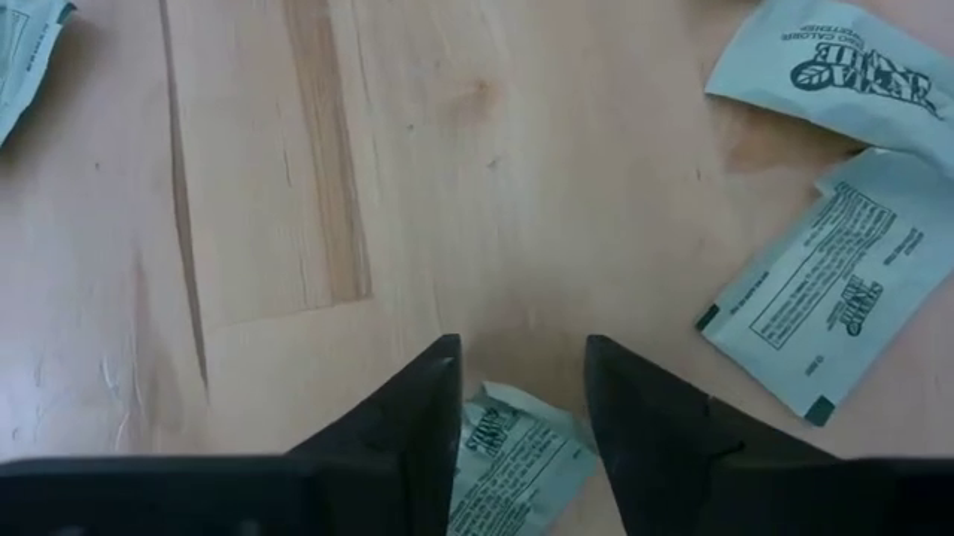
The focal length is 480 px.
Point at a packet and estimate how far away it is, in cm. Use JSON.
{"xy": [820, 304], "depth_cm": 10.5}
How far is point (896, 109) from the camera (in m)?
0.105
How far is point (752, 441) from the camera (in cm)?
6.1
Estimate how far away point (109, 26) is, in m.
0.127
